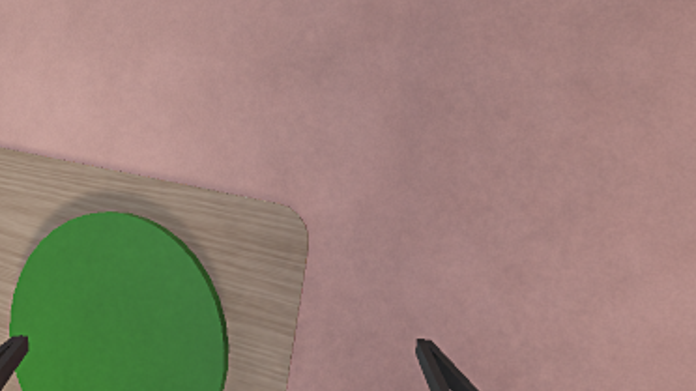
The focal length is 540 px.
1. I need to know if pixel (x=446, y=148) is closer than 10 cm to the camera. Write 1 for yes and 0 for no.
0
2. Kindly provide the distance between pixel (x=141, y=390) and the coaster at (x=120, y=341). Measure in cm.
About 1.9 cm
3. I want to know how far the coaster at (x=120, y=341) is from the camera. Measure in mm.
About 196 mm
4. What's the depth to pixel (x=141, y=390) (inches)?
About 7.7 in
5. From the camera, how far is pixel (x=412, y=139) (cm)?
About 17.4 cm
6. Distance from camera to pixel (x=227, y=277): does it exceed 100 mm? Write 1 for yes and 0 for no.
1
